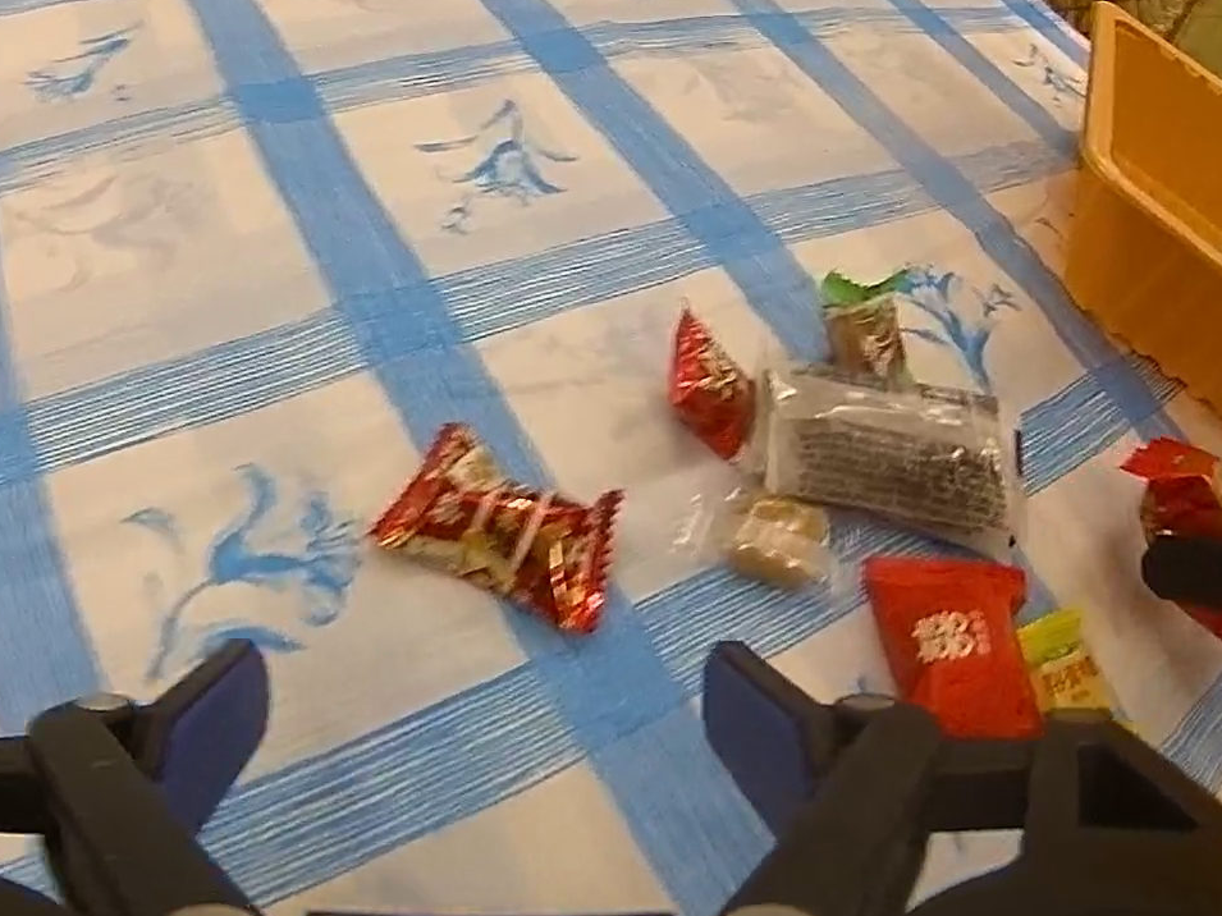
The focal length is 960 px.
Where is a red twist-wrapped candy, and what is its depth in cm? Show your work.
Pixel: (498, 527)
Opposite edges: (411, 482), (611, 571)
Size in the image = sqrt((611 - 411)^2 + (571 - 482)^2) = 219 px
Actual size: about 5.0 cm
Depth = focal length * actual size / size in the image = 960 * 5.0 / 219 = 21.9 cm
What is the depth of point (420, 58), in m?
0.339
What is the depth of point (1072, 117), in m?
0.416
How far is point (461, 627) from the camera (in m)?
0.212
